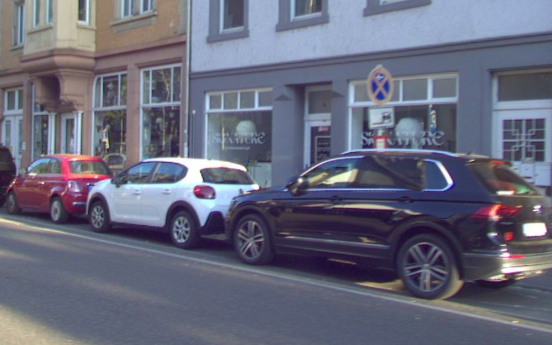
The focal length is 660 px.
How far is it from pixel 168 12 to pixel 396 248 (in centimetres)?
1181

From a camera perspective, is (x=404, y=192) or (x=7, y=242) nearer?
(x=404, y=192)

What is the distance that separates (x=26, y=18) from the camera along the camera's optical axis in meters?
20.6

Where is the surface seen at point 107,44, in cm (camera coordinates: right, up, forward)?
(-520, 383, 1957)

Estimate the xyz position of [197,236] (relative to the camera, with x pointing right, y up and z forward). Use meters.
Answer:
(-1.28, -0.99, 10.52)

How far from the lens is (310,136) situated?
15.2m

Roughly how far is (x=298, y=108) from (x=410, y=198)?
7.53 meters

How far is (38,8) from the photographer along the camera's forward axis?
822 inches

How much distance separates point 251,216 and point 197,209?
123 cm

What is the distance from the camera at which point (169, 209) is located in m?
10.9

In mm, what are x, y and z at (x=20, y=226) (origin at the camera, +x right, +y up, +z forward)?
(-5440, -1120, 13449)

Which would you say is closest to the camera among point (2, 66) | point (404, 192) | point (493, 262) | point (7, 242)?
point (493, 262)

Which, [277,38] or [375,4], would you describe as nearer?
[375,4]

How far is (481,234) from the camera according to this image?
23.5 feet

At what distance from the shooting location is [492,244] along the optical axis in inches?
284

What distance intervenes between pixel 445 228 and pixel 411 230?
1.33 feet

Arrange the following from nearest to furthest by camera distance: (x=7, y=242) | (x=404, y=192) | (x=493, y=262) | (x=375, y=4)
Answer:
(x=493, y=262) < (x=404, y=192) < (x=7, y=242) < (x=375, y=4)

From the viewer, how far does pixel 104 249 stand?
416 inches

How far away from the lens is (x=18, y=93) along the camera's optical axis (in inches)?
949

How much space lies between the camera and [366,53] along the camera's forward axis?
532 inches

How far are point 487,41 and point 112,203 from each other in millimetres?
7212

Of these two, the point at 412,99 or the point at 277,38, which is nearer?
the point at 412,99

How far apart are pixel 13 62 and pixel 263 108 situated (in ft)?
42.3
